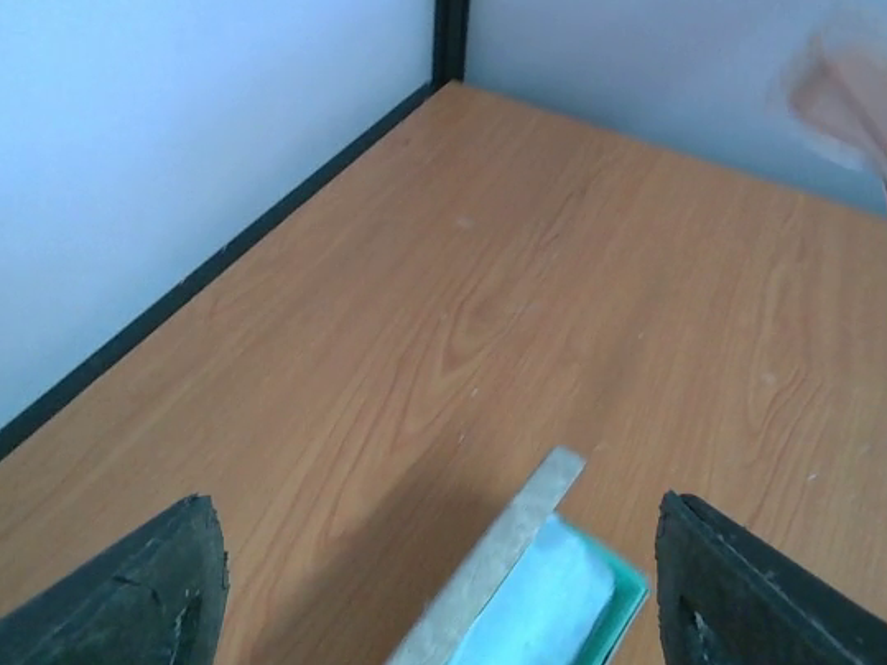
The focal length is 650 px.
Relative to where the hand is now, is the pale blue cloth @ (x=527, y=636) left or right? -> right
Which one, up or down in the camera frame, makes the tool point straight at the pale blue cloth? -> down
Question for the scene: gripper goes 0.2 m ahead in its facing direction — is the pale blue cloth still beyond it? -> nope
